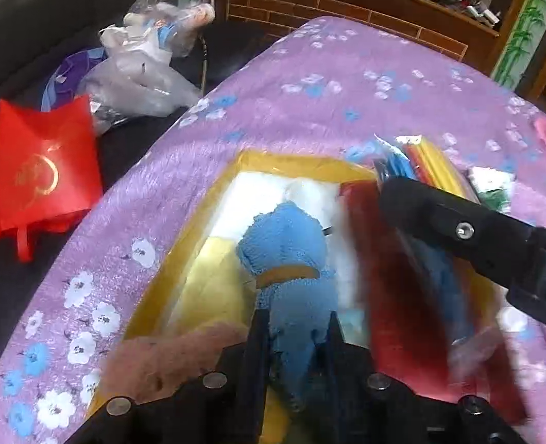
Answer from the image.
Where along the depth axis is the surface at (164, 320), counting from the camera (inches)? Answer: Its depth is about 6.2 in.
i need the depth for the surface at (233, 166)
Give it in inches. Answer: The camera is 8.9 in from the surface at (233, 166).
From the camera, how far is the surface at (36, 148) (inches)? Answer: Somewhere near 19.2 in.
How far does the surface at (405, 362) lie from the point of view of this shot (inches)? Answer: I'd say 4.7 in.
